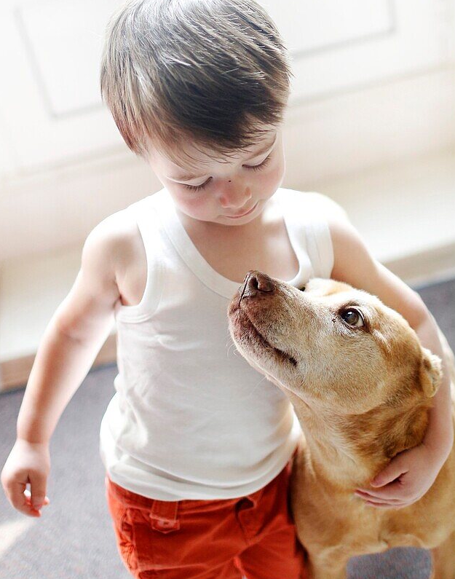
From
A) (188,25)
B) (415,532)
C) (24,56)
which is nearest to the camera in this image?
(188,25)

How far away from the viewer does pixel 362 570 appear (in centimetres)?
125

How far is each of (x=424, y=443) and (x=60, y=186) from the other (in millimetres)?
1173

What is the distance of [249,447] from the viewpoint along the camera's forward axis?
39.8 inches

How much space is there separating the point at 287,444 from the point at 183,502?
0.53 feet

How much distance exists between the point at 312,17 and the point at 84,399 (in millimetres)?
925

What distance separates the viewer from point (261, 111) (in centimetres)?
82

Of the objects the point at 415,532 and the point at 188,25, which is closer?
the point at 188,25

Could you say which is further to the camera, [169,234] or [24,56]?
[24,56]

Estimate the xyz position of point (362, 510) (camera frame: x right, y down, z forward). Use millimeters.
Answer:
(162, 266, 971)

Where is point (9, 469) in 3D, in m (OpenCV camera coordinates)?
(-0.27, 0.22, 1.01)

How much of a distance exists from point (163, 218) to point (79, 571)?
26.3 inches

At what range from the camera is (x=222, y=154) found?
0.82m

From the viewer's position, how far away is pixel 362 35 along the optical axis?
5.86ft

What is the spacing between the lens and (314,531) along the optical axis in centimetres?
101

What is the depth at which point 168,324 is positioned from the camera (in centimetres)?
97

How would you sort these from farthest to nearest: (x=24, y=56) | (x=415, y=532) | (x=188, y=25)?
(x=24, y=56) > (x=415, y=532) > (x=188, y=25)

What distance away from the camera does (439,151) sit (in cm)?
196

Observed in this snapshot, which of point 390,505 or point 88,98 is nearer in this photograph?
point 390,505

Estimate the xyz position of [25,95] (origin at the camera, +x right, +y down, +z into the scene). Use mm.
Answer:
(-429, -411, 1762)

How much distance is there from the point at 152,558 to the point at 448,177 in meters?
1.23

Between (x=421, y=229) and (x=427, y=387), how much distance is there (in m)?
0.91

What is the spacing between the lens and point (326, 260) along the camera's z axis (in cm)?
99
